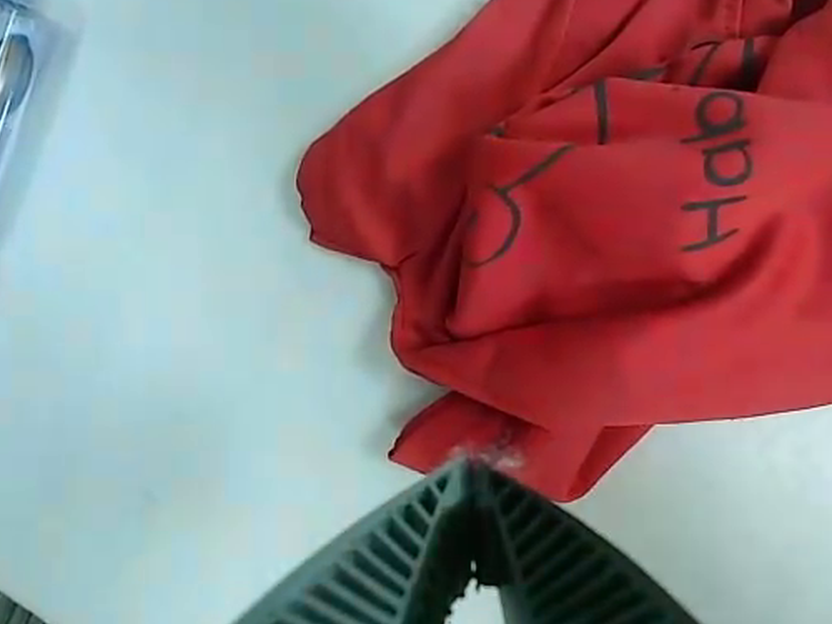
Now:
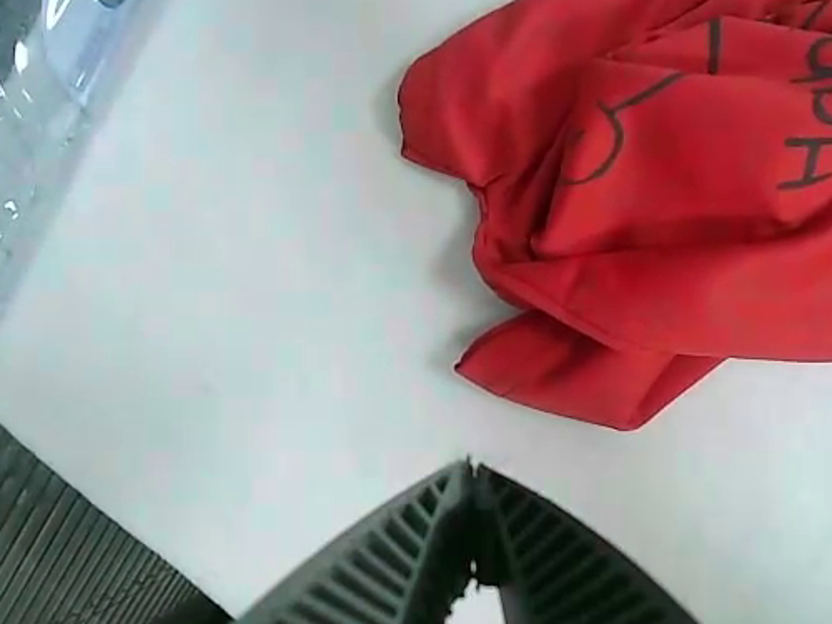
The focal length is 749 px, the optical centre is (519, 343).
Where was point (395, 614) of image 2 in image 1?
on the gripper
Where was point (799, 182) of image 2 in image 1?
[704, 242]
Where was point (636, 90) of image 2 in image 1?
[526, 167]
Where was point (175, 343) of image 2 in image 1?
[106, 454]
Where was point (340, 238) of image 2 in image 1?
[259, 330]
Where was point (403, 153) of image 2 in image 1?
[312, 239]
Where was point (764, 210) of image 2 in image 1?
[673, 272]
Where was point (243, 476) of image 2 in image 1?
[192, 583]
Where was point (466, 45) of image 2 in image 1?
[359, 125]
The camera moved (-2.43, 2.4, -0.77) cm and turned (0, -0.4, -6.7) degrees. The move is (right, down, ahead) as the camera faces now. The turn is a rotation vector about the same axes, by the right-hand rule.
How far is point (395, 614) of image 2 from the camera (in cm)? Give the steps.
Match in image 1: it moves with the camera, so can't triangulate
Depth: about 9.1 cm
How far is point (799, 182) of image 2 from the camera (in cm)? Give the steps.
Match in image 1: (704, 242)
Lens distortion: small
Corrected for the turn = (704, 242) rotated by (0, 0.4, 6.7) degrees = (720, 264)
Disparity in y = 264 - 182 = 82 px
Pixels from centre = 264 - 343 = -79 px
Depth = (focal length * move down - pixels from centre * move ahead) / disparity = (749 * 2.4 - (-79) * (-0.77)) / 82 = (1797.6 - 60.83) / 82 = 1736.77 / 82 = 21.2 cm
